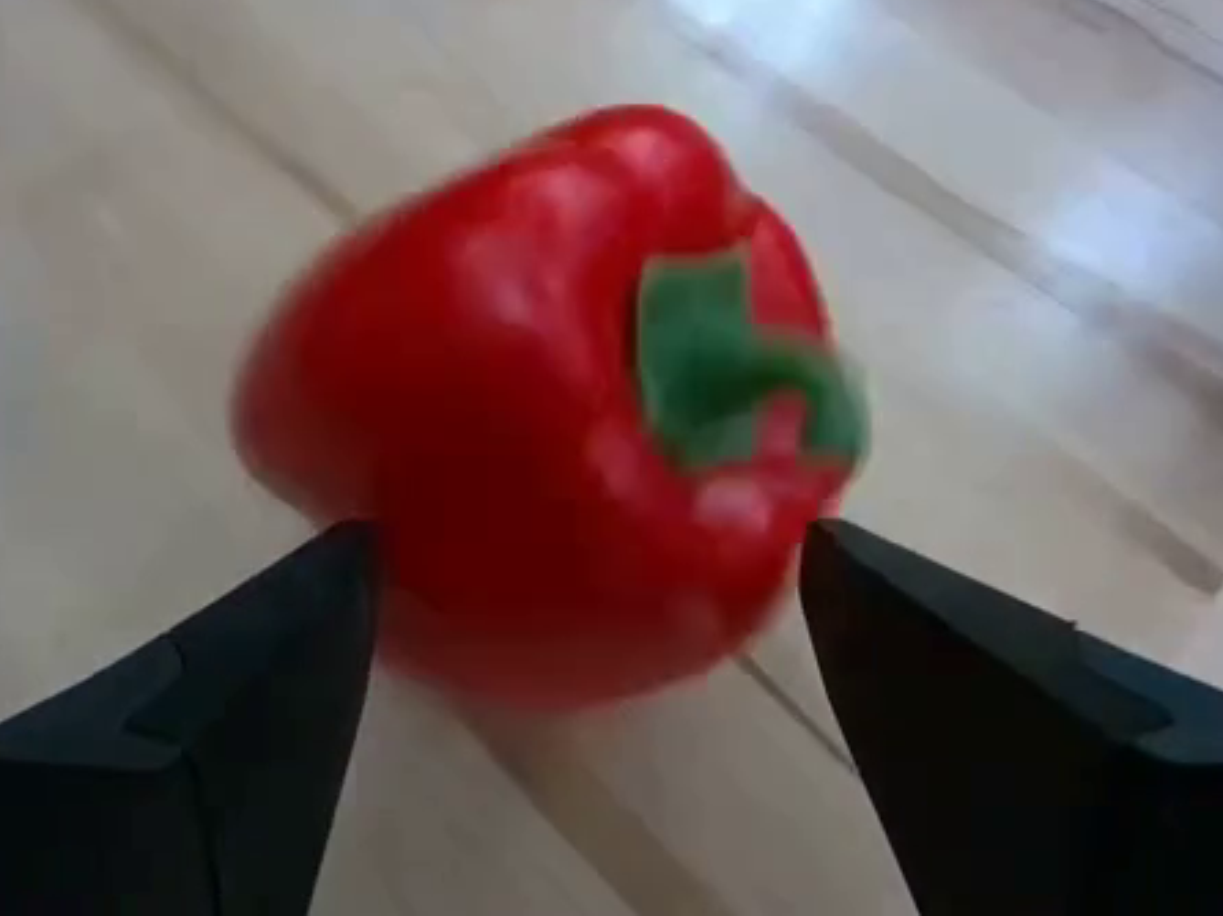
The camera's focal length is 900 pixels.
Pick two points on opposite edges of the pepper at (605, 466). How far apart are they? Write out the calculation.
Actual span ~ 6.7 cm
Opposite edges: (411, 198), (737, 649)
Apparent span = sqrt((737 - 411)**2 + (649 - 198)**2) = 556 px
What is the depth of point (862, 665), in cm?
10.1
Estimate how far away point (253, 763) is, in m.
0.067
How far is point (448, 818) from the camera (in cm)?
14.9
